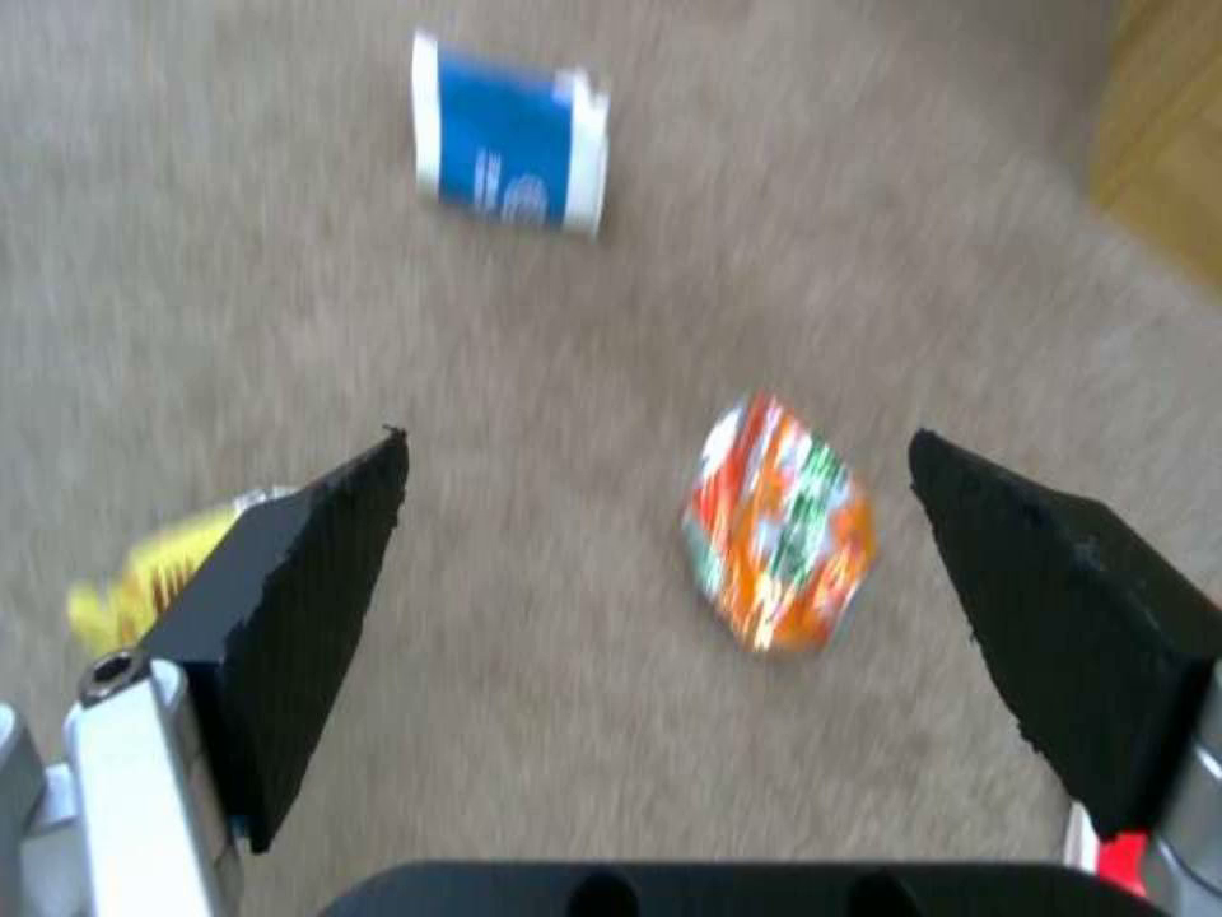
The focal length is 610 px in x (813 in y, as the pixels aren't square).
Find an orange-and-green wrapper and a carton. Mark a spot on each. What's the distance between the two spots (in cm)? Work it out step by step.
Orange-and-green wrapper: at (779, 521), depth ≈ 28.0 cm
Carton: at (505, 134), depth ≈ 33.6 cm
Offset across the image ≈ 20.6 cm
Depth offset = 33.6 - 28.0 = 5.6 cm
Straight-line distance = sqrt(offset across the image^2 + depth offset^2) = sqrt(20.6^2 + 5.6^2) = 21.3 cm
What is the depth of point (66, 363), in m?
0.278
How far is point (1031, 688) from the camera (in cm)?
9.3
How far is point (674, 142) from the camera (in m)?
0.395
